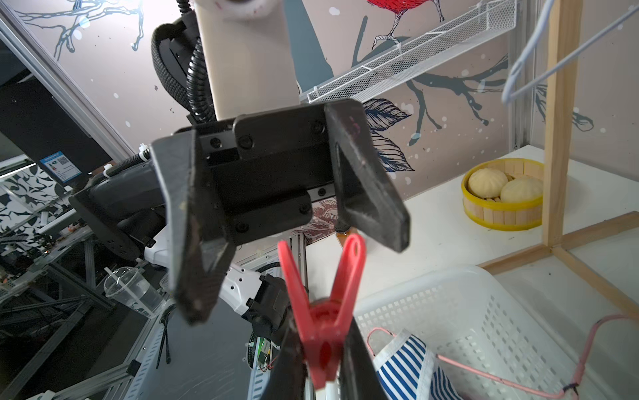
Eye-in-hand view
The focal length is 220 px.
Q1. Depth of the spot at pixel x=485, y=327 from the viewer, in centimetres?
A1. Approx. 33.9 centimetres.

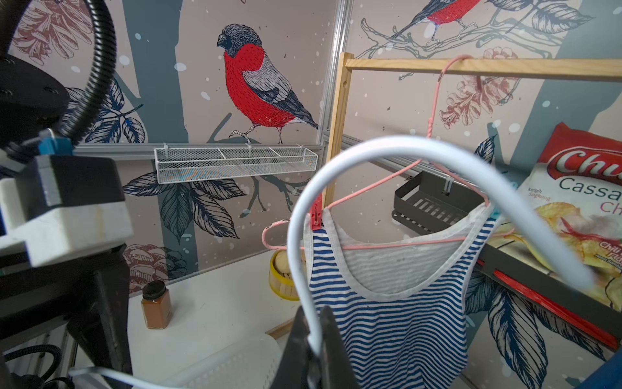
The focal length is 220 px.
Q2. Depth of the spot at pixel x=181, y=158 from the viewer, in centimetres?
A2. Approx. 55.2 centimetres.

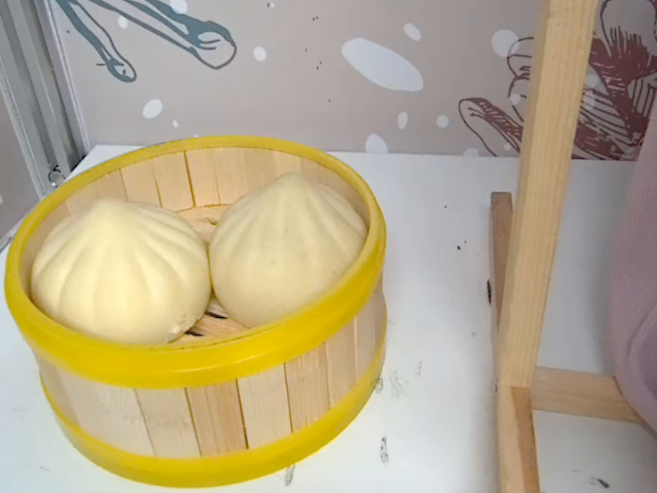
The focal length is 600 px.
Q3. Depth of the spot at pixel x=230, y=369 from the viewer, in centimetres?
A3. Approx. 20.7 centimetres.

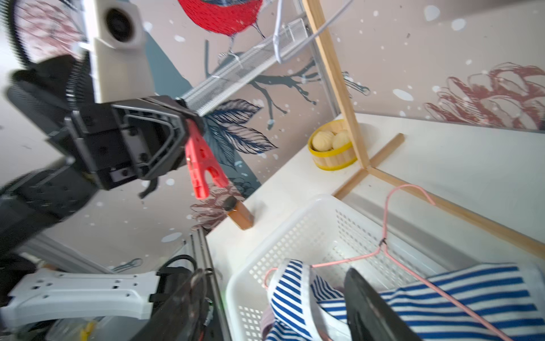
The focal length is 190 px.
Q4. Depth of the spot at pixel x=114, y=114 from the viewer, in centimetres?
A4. Approx. 16.1 centimetres.

